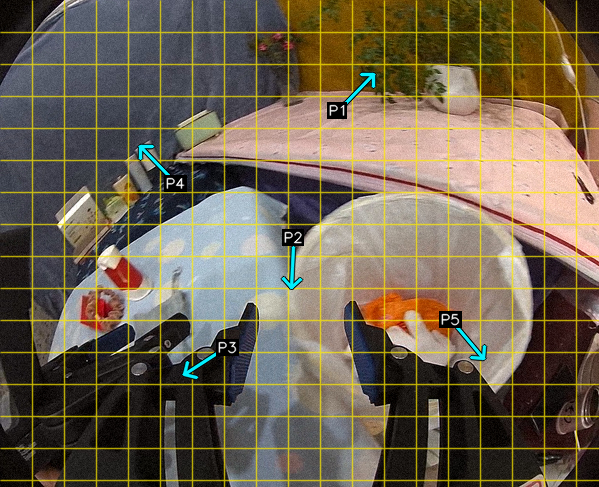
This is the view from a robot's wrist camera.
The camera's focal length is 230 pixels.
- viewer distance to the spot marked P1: 45 cm
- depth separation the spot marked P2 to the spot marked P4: 55 cm
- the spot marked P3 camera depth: 6 cm
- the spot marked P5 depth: 16 cm
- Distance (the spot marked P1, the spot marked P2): 58 cm
